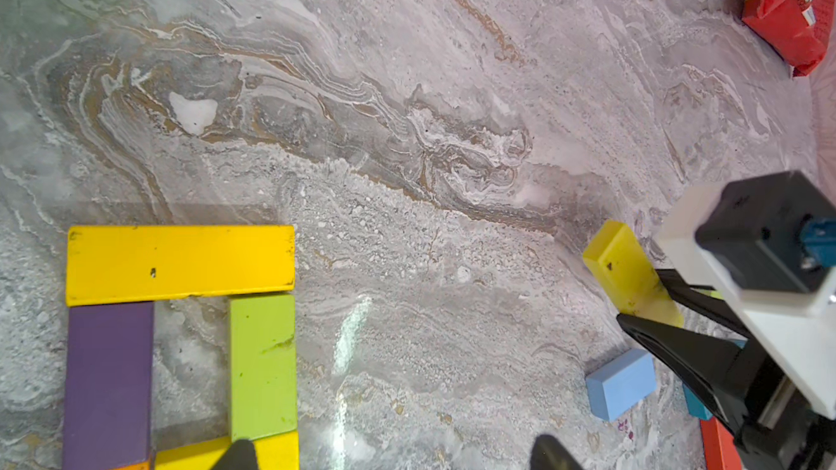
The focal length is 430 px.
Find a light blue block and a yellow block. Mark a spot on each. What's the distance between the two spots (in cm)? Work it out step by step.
Light blue block: pixel (622, 381), depth ≈ 31.6 cm
Yellow block: pixel (123, 262), depth ≈ 17.5 cm
Offset in the image plane ≈ 29.6 cm
Depth offset = 31.6 − 17.5 = 14.1 cm
Total distance = √(offset in the image plane² + depth offset²) = √(29.6² + 14.1²) = 32.8 cm
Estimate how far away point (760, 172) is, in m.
0.473
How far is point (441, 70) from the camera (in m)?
0.278
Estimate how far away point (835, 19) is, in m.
0.582
